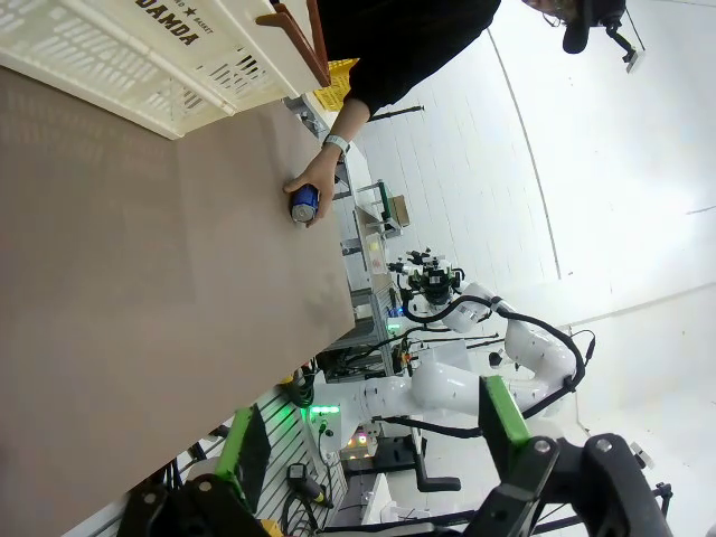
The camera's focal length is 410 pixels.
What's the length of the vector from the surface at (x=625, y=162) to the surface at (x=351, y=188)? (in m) 3.142 m
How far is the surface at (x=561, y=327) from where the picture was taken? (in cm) 403.7 cm
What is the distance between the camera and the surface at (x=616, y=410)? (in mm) 3851 mm
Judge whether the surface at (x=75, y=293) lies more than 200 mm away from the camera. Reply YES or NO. YES
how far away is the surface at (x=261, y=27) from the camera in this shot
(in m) 0.275 m
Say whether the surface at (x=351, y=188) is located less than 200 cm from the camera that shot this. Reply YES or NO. NO
